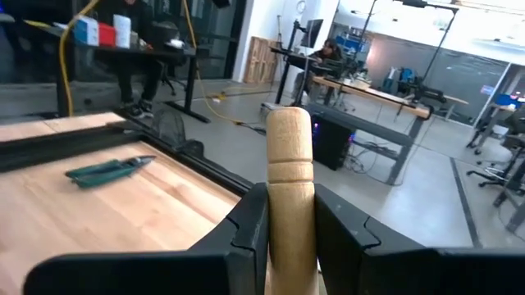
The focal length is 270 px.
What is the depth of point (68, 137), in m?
0.543
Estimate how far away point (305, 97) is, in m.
4.334
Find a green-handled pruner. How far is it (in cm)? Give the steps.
Position in the image: (90, 176)
Edge pixels: (72, 181), (151, 161)
Span in the image = sqrt((151 - 72)^2 + (181 - 161)^2) = 81 px
Physical span: about 14.7 cm
Depth = focal length * physical span / span in the image = 270 * 14.7 / 81 = 49.0 cm
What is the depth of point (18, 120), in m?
2.248
